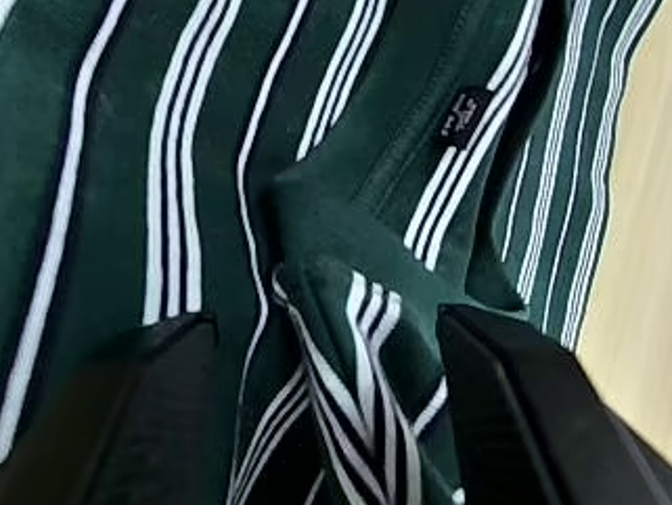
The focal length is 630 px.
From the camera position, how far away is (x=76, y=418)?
6.8 centimetres

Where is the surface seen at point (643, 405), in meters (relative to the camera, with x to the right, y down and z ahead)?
(0.139, 0.069, 0.285)

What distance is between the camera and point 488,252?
0.634 ft

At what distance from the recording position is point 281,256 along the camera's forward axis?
0.133 meters

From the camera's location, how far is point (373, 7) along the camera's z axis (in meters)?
0.151

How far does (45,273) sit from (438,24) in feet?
0.372

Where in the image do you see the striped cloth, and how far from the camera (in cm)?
[354, 403], 10.7 cm

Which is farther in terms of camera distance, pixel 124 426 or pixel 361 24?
pixel 361 24

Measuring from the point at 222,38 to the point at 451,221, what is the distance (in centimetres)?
8.2

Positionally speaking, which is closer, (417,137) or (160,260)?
(160,260)

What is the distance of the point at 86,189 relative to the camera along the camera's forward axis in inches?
4.16

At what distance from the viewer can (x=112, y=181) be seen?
4.27 inches

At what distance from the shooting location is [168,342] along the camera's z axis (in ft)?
0.276

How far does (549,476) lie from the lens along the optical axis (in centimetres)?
6.0

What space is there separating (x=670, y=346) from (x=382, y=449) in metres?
0.259

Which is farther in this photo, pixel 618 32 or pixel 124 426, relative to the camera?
pixel 618 32

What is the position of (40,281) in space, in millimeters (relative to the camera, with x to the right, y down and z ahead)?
(-46, 5, 101)

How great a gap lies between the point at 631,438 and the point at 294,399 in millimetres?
82
